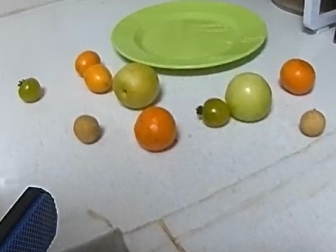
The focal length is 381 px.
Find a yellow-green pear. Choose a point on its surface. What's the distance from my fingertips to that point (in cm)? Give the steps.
Where the fingertips would meet: at (216, 180), depth ≈ 12.9 cm
Yellow-green pear: at (136, 85), depth ≈ 38.8 cm
Forward = object depth - fingertip depth = 38.8 - 12.9 = 25.9 cm
Right of the fingertips ≈ -8.2 cm
Down from the fingertips ≈ -2.7 cm
Total distance = √(forward² + right² + down²) = √(25.9² + (-8.2)² + (-2.7)²) = 27.3 cm
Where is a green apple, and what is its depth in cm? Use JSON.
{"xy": [249, 96], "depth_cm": 37.2}
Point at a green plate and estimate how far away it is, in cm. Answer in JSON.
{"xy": [188, 35], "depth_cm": 55.7}
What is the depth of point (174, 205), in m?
0.297
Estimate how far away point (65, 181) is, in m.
0.315
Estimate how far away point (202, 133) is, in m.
0.376
